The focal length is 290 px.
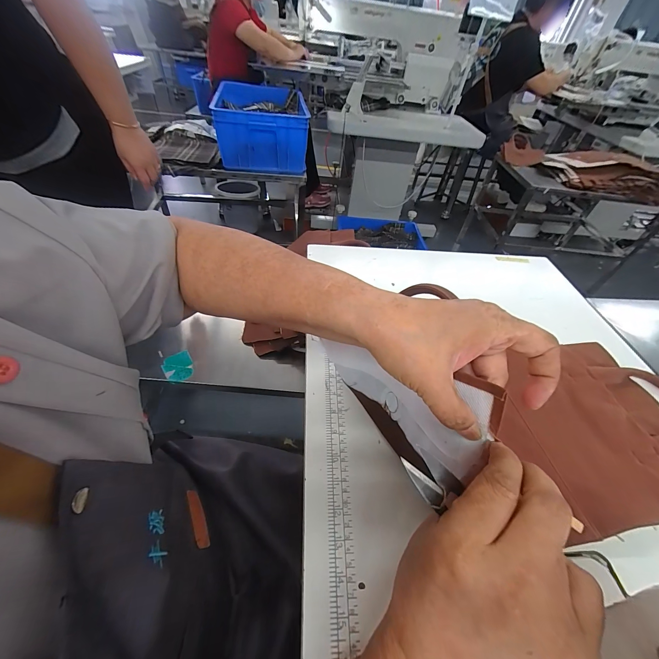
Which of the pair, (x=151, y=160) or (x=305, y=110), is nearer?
(x=151, y=160)

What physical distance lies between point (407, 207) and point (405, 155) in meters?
0.97

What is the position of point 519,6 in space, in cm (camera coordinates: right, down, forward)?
(103.4, -175.5, 158.0)

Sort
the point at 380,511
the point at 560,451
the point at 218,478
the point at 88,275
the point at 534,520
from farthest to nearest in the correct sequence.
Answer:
the point at 218,478 → the point at 560,451 → the point at 380,511 → the point at 88,275 → the point at 534,520

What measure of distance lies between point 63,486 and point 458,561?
23.2 cm

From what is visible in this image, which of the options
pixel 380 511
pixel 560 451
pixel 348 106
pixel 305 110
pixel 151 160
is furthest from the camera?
pixel 348 106

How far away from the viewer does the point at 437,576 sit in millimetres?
145

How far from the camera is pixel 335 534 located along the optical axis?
0.27 metres

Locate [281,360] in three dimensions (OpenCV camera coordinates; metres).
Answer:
(-0.118, 0.077, 0.720)

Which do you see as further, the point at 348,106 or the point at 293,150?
the point at 348,106

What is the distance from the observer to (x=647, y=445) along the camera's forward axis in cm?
35.6

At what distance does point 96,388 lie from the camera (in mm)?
210

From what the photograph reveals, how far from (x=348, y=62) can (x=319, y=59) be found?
0.17 metres

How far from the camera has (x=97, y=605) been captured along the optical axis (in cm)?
17.1

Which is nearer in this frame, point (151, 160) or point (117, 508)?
point (117, 508)

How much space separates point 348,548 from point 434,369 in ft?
0.66

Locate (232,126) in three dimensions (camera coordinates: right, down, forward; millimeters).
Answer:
(-364, -760, 1090)

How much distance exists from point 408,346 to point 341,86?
180.7 cm

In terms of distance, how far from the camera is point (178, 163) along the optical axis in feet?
3.72

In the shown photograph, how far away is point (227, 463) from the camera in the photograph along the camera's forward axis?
438 mm

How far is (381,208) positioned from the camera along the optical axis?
1.85 m

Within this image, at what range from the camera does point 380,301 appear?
19.3cm

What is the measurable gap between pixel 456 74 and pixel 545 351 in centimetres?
185.1
